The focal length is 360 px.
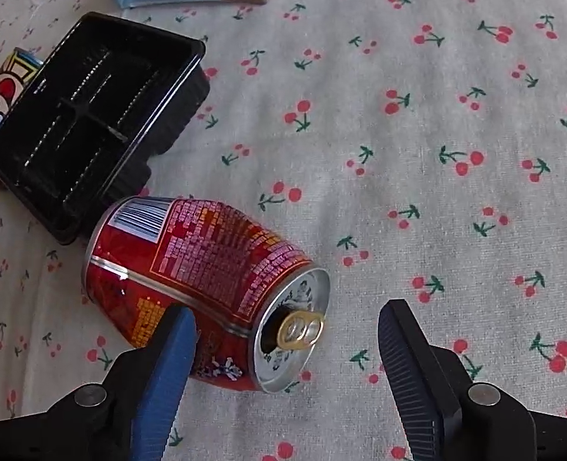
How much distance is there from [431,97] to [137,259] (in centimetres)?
13.7

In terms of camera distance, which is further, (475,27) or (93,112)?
(93,112)

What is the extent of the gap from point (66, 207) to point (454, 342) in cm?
19.6

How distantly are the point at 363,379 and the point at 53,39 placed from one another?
33.3 cm

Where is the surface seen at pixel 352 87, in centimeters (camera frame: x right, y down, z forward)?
(3.2, -6.5, 18.4)

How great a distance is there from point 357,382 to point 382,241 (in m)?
0.054

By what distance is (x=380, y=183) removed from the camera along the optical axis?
0.547 ft

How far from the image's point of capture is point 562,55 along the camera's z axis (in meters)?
0.157

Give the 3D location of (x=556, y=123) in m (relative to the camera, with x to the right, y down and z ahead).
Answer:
(0.117, -0.043, 0.150)

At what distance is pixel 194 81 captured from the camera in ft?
0.607

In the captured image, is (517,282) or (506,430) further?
(517,282)

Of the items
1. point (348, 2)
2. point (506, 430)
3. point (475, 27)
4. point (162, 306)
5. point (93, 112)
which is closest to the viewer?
point (506, 430)

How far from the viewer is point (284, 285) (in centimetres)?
12.2

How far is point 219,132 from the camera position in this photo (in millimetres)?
198

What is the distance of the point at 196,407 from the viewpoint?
159mm

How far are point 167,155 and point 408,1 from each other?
0.489 ft

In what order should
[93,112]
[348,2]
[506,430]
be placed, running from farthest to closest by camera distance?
[93,112]
[348,2]
[506,430]

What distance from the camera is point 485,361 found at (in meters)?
0.134

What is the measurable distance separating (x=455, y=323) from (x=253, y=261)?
0.249 ft

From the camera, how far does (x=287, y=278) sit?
124 millimetres

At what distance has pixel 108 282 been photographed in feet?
0.465

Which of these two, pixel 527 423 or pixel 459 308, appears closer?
pixel 527 423

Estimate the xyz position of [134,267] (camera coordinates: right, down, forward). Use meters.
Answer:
(-0.051, 0.013, 0.139)
